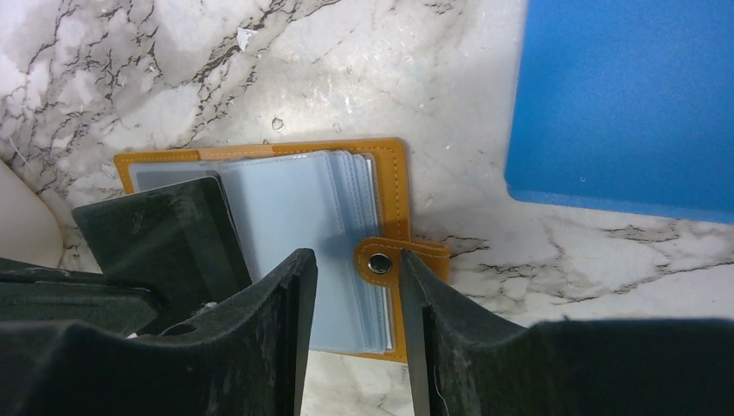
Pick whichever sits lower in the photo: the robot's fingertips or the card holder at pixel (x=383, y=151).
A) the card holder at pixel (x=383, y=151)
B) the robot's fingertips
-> B) the robot's fingertips
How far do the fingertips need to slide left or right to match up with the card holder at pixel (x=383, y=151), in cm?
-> Right: 1.1 cm
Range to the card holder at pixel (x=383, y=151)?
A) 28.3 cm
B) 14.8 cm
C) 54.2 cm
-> B) 14.8 cm
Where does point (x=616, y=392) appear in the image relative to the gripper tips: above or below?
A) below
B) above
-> A) below
